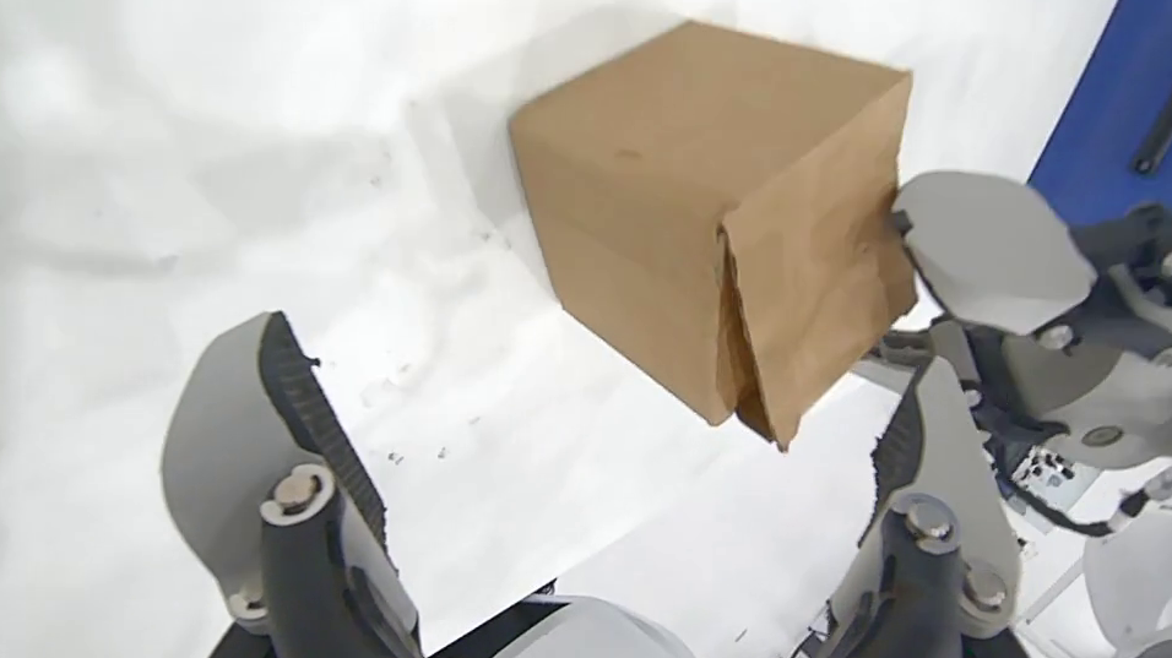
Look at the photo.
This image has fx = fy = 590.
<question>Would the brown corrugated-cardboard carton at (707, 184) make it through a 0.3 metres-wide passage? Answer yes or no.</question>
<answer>Yes.</answer>
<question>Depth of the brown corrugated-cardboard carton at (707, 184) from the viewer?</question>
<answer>135 millimetres.</answer>
